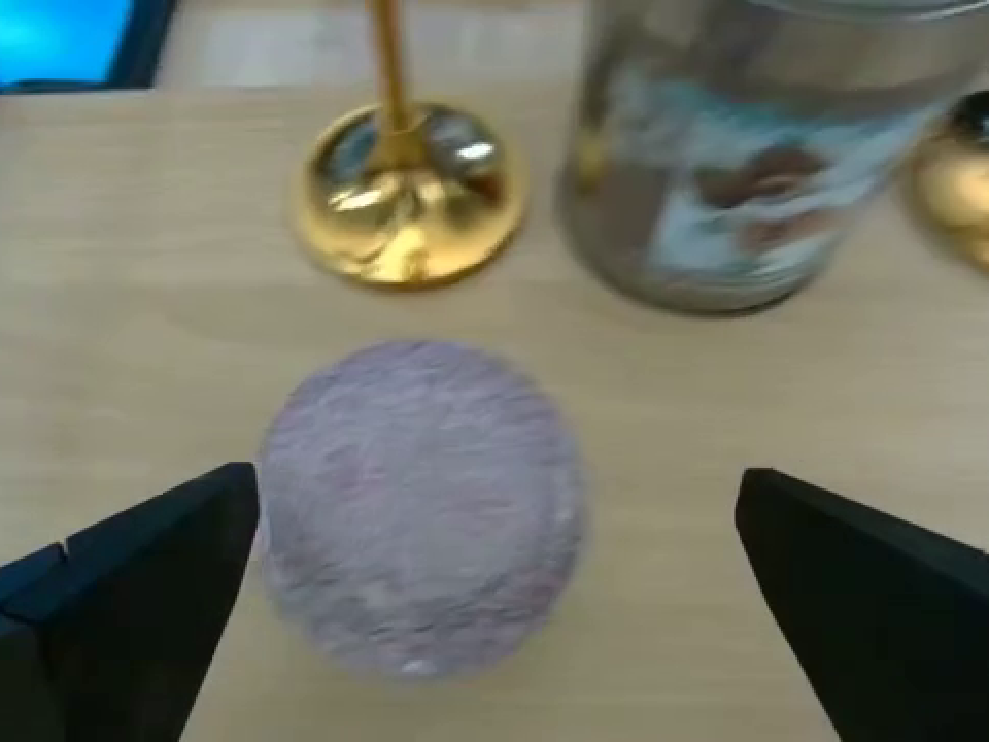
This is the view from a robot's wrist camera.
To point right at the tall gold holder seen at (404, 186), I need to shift 18 millimetres to the left and 43 millimetres up.
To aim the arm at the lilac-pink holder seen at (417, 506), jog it 13 millimetres to the left and 5 millimetres down.
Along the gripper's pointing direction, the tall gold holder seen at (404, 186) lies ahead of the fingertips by 89 millimetres.
